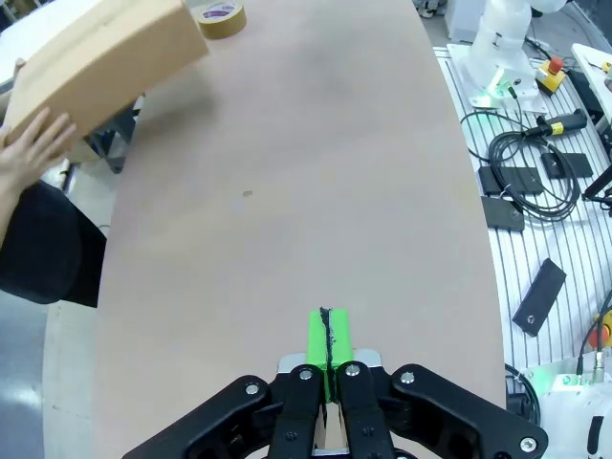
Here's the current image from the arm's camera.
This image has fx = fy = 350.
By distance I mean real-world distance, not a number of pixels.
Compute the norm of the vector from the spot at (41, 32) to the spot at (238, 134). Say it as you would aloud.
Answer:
One hundred nineteen centimetres.
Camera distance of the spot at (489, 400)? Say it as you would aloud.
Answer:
Thirty-eight centimetres.
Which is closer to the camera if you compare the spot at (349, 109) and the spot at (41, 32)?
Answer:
The spot at (349, 109).
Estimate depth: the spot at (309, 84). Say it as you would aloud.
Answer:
Fifty-nine centimetres.
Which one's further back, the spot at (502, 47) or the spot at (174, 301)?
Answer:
The spot at (502, 47).
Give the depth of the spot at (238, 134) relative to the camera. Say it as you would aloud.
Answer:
Fifty-six centimetres.
